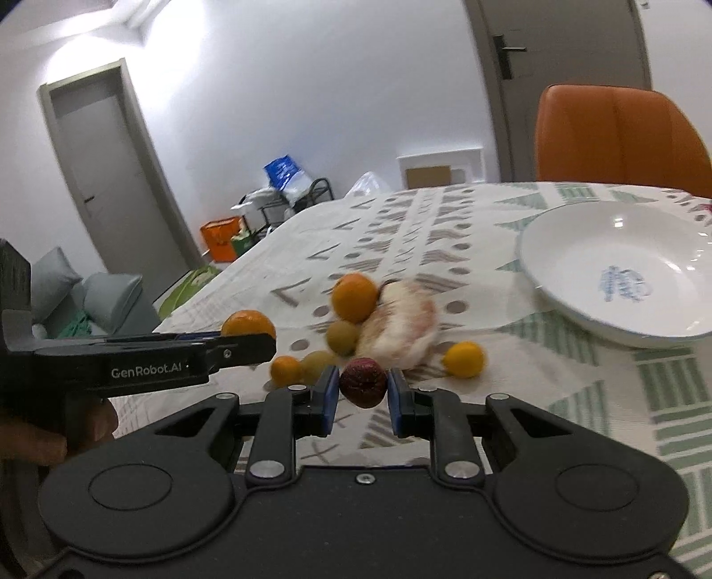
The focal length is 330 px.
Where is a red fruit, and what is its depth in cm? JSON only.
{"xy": [362, 381], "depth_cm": 12.3}
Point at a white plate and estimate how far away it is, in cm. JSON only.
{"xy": [629, 272], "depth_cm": 22.9}
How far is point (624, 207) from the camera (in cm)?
25.6
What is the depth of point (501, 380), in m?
0.194
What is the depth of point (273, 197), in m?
1.976
